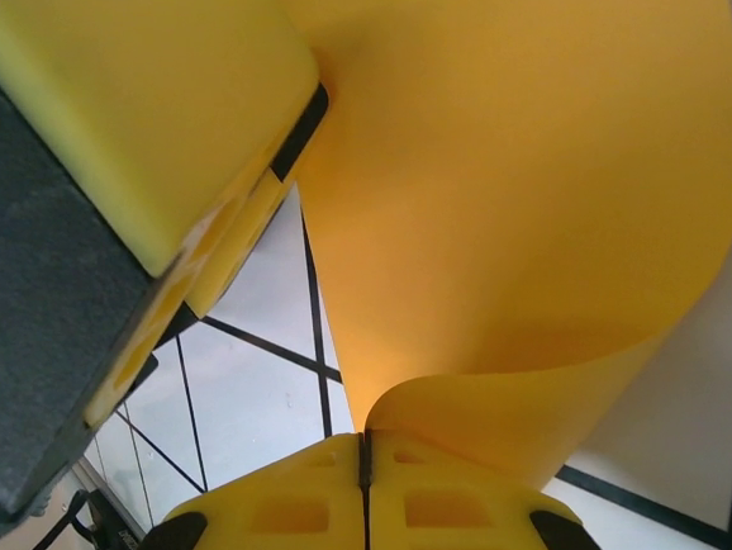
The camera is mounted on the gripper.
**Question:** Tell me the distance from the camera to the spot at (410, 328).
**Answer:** 11.4 cm

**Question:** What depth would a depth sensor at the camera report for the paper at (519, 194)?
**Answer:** 8.7 cm

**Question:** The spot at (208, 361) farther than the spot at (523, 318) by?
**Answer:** 11.0 cm

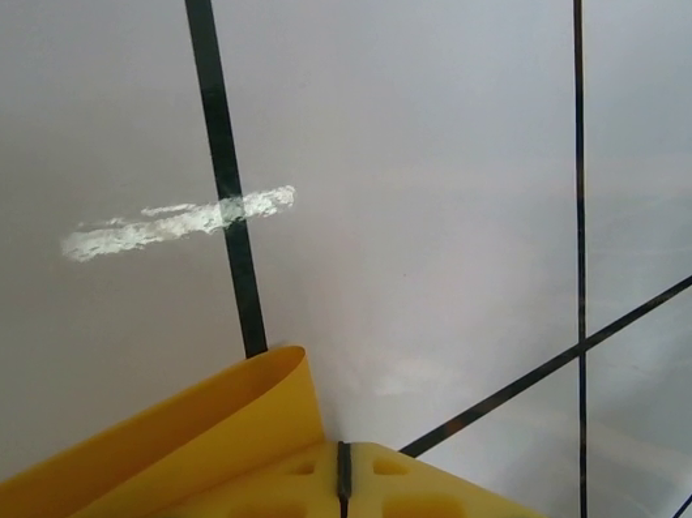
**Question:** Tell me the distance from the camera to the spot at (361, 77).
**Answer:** 9.0 cm

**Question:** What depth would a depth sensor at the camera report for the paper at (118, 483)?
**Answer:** 6.8 cm

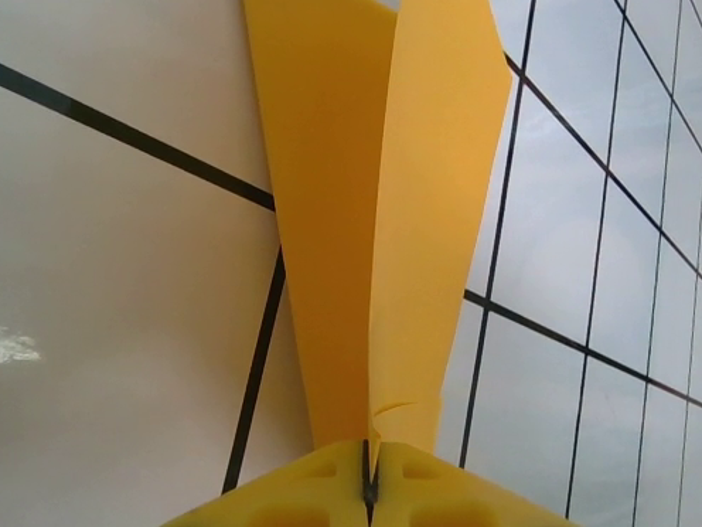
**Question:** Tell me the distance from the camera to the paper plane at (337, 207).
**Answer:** 13.3 cm

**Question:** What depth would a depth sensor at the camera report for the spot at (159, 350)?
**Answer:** 12.2 cm

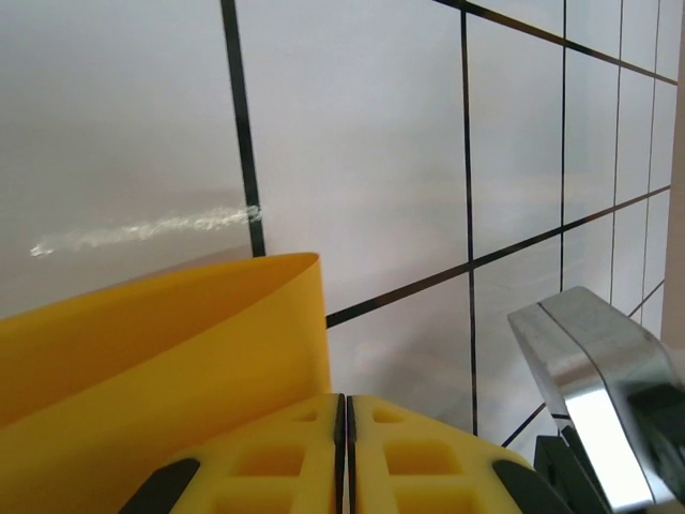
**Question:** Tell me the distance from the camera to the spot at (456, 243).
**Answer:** 16.8 cm

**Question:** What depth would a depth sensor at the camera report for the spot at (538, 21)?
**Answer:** 20.0 cm

